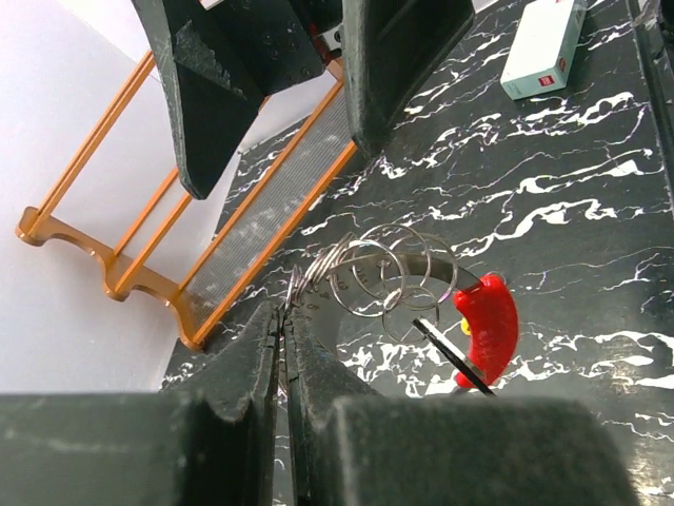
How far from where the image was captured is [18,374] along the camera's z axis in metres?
0.602

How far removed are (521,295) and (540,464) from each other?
398 mm

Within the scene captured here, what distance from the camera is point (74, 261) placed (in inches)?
27.35

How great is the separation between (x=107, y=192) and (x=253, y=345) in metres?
0.766

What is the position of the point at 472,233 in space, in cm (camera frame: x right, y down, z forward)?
(13.3, -1.9, 47.0)

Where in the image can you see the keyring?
[377,278]

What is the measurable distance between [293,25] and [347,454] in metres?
0.208

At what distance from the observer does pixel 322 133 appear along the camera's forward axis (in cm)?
75.5

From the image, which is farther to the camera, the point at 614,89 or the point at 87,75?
the point at 87,75

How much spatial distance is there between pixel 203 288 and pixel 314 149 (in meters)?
0.308

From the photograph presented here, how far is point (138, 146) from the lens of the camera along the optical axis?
0.819 meters

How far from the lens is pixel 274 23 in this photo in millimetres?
204

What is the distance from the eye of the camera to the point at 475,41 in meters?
0.626

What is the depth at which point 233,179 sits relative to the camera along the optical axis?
96.3 centimetres

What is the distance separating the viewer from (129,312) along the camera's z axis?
745mm

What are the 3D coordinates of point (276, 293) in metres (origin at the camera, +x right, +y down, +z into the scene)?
(-0.087, 0.058, 0.645)

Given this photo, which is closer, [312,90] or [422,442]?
[422,442]

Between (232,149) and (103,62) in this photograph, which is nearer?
(232,149)
